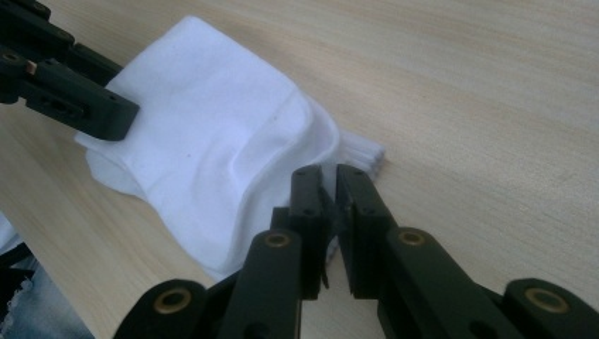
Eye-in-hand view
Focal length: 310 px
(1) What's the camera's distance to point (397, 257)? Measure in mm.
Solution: 61 mm
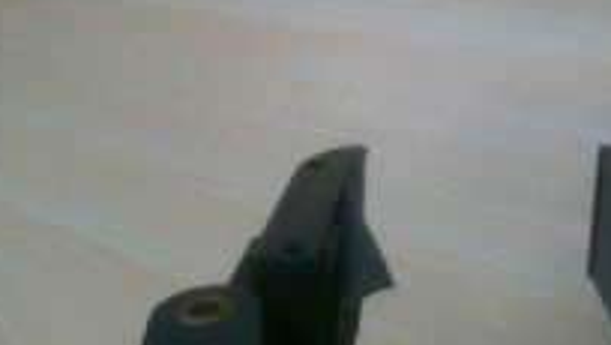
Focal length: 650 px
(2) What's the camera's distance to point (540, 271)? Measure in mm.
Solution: 138 mm
